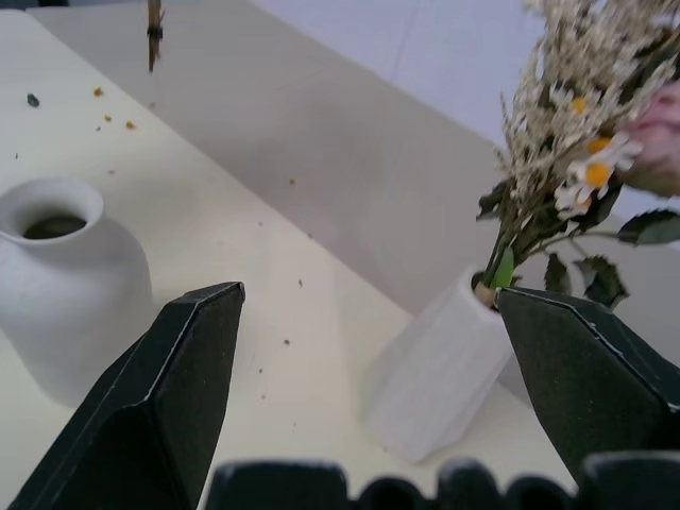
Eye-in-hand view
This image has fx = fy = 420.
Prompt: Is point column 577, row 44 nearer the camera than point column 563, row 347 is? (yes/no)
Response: No

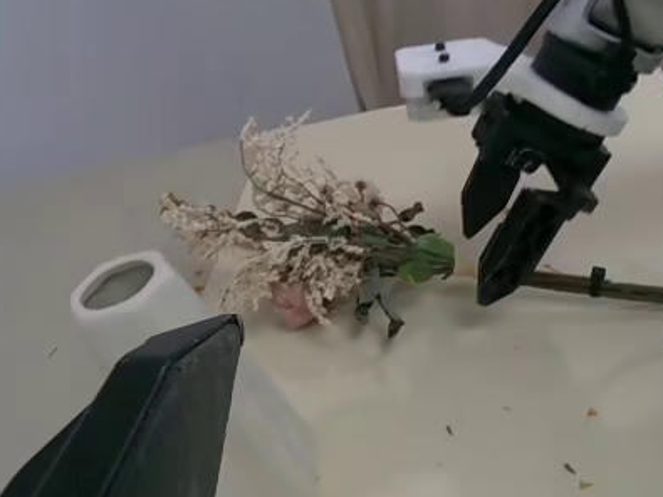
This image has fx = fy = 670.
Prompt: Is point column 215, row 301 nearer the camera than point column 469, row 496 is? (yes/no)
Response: No

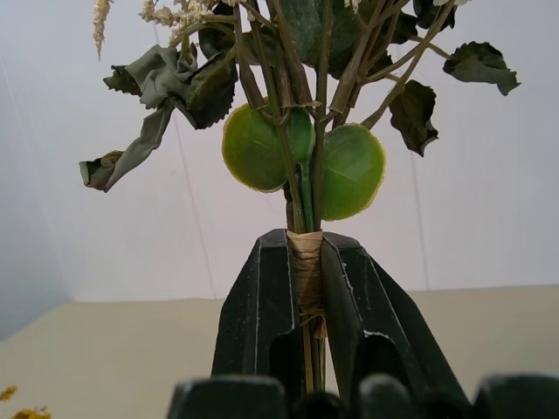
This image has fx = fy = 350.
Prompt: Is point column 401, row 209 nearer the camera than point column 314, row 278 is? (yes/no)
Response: No

